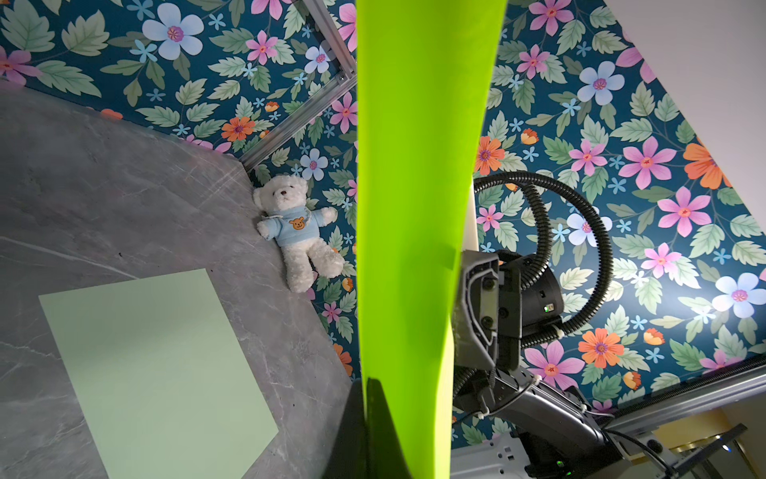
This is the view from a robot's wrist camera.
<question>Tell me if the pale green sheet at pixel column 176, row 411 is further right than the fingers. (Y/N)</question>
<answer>N</answer>
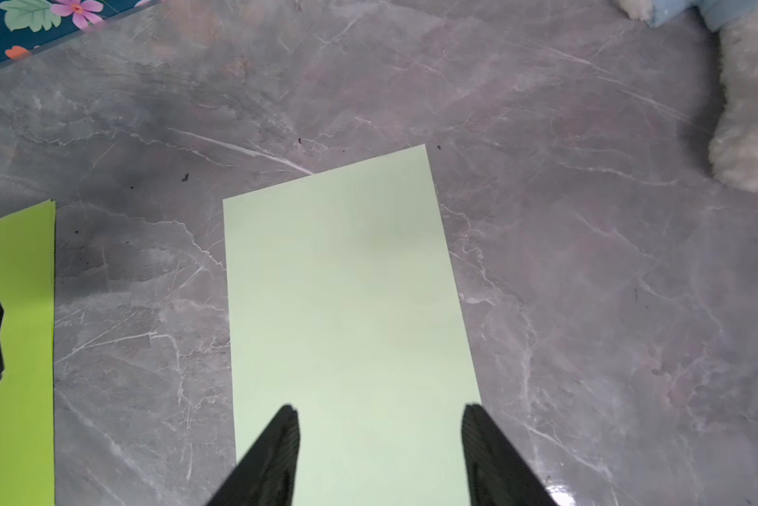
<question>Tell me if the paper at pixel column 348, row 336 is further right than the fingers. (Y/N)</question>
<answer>N</answer>
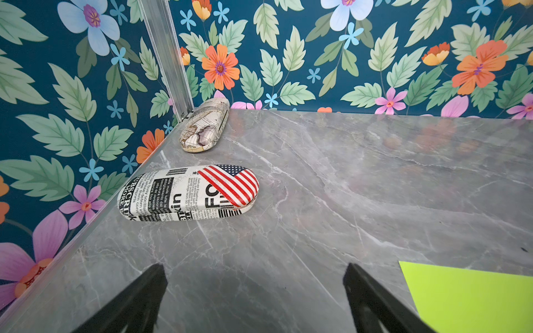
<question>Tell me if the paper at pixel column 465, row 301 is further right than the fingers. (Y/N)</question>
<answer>Y</answer>
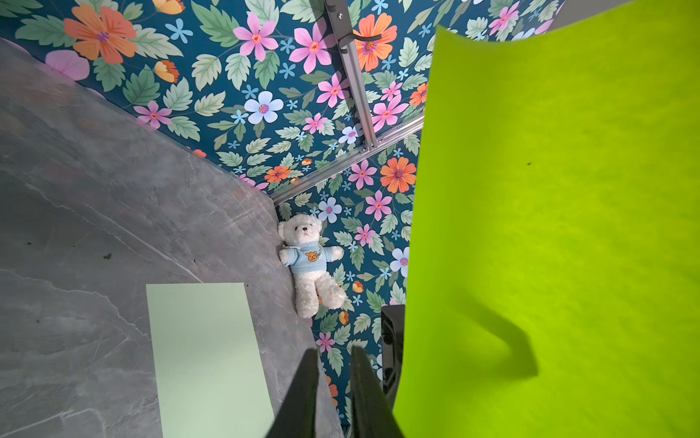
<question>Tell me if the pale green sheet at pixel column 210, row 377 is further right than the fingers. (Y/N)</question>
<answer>N</answer>
